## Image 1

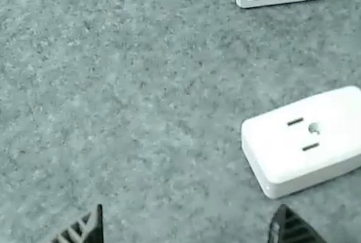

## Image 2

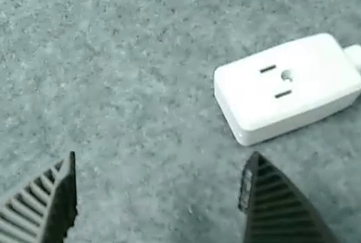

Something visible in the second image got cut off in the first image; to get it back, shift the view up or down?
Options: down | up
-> down
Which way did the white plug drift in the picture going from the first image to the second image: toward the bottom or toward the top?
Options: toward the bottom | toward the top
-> toward the top
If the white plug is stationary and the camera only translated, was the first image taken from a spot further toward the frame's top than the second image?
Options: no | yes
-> yes
